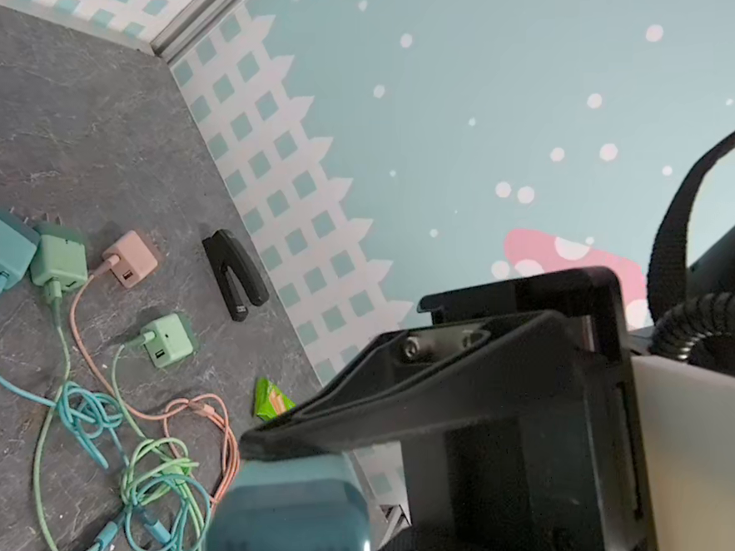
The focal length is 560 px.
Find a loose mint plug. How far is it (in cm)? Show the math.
Position in the image: (57, 255)
Endpoints: (54, 296), (67, 228)
Size in the image = sqrt((67 - 54)^2 + (296 - 228)^2) = 69 px
True size: about 5.7 cm
Depth = focal length * true size / size in the image = 560 * 5.7 / 69 = 46.3 cm
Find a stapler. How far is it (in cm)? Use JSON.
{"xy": [232, 263], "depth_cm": 67.1}
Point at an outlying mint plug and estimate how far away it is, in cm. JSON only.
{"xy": [166, 342], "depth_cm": 52.4}
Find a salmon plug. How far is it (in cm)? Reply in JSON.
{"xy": [132, 259], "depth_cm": 53.2}
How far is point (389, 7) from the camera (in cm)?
72.1
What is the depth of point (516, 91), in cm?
67.7
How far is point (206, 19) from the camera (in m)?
0.799
